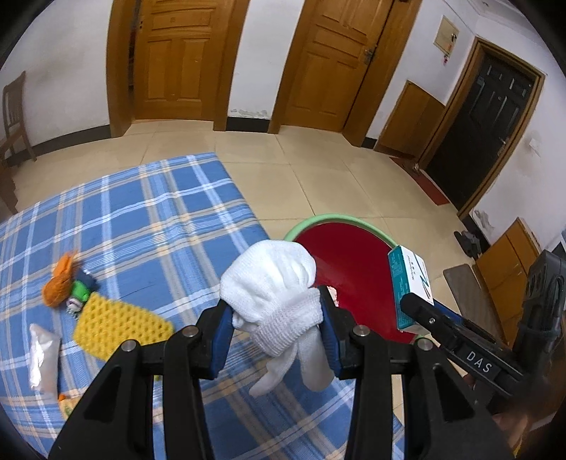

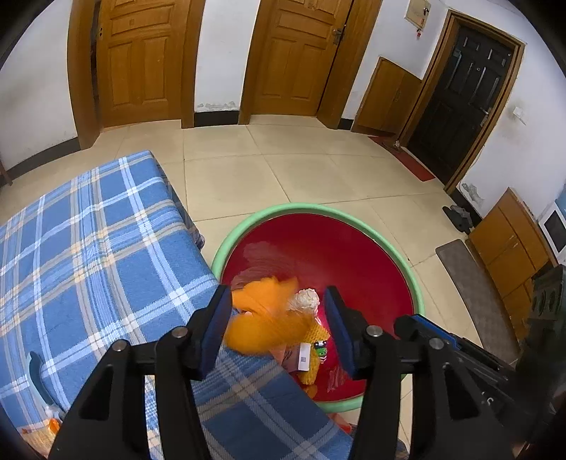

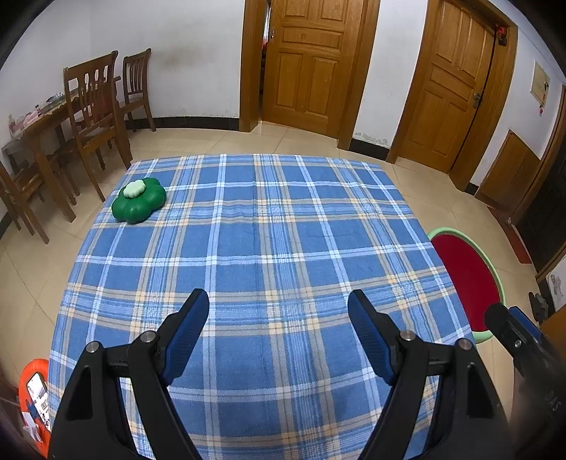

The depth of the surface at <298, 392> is 0.16m.
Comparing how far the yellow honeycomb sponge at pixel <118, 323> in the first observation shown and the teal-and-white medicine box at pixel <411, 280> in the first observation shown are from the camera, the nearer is the yellow honeycomb sponge.
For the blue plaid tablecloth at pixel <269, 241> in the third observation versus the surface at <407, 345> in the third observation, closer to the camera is the surface at <407, 345> in the third observation.
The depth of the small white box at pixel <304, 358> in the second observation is 0.28m.
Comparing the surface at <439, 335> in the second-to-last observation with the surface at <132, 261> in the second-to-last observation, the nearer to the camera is the surface at <439, 335> in the second-to-last observation.
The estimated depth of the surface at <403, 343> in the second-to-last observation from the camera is 0.07m.
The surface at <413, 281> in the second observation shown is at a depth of 0.23m.
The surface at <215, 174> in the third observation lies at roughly 0.37m from the camera.
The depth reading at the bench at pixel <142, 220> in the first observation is 0.23m.
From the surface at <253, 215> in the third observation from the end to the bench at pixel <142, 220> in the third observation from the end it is 0.14m.
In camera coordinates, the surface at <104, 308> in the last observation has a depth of 0.19m.
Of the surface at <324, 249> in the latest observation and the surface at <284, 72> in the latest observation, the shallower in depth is the surface at <324, 249> in the latest observation.
